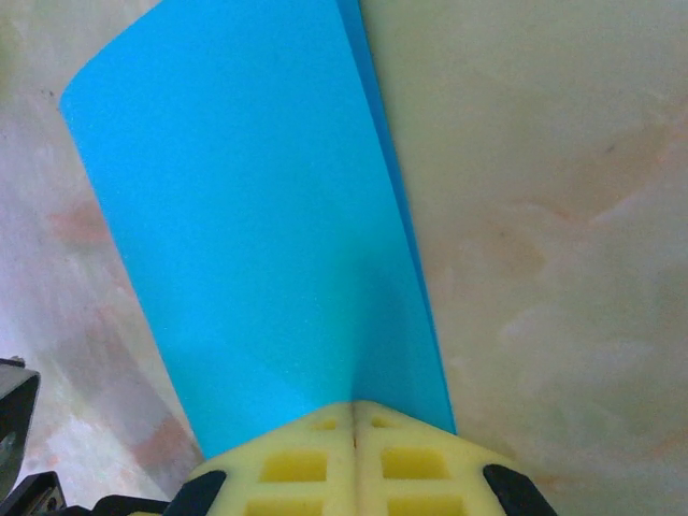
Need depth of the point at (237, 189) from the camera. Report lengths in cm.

9.5 centimetres

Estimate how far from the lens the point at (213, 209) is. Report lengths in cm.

10.3 centimetres

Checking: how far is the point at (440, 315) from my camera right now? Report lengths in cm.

7.5 centimetres

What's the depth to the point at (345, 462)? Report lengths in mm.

66 millimetres

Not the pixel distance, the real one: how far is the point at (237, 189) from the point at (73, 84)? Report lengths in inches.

3.1 inches

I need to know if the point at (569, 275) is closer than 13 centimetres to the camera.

Yes

